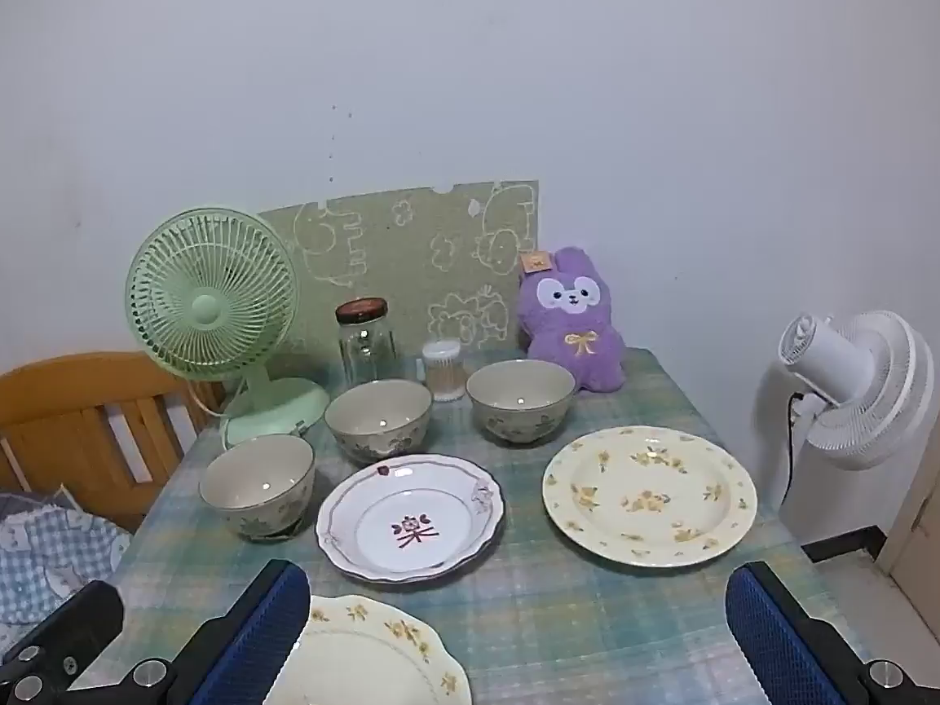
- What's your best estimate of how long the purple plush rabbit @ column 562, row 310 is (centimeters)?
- 17.9 centimeters
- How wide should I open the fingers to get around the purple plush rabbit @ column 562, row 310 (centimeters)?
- 11.6 centimeters
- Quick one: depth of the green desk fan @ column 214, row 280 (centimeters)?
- 46.0 centimeters
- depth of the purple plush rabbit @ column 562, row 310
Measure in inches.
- 26.2 inches
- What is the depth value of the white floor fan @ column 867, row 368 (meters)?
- 0.665 meters
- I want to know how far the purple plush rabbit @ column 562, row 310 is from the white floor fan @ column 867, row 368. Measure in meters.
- 0.507 meters
